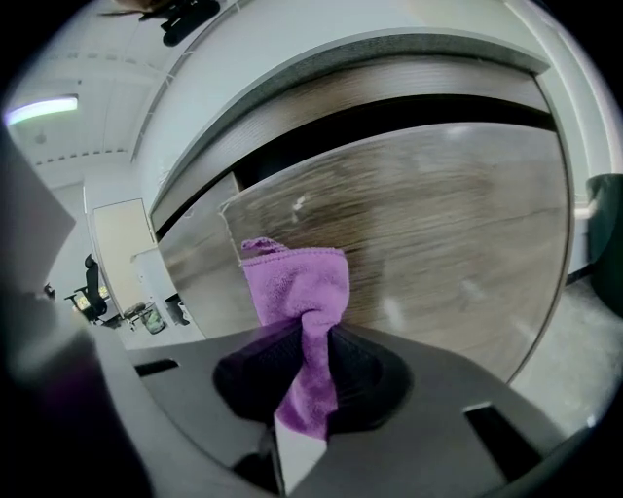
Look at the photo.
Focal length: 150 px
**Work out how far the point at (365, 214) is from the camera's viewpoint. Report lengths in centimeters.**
about 9.1 centimeters

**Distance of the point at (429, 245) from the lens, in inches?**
about 3.3 inches

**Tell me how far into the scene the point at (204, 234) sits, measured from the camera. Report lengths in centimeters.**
about 20.0 centimeters

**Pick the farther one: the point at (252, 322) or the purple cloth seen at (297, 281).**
the point at (252, 322)

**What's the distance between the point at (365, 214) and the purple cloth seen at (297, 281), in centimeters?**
about 6.6 centimeters

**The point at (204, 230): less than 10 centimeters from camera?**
no

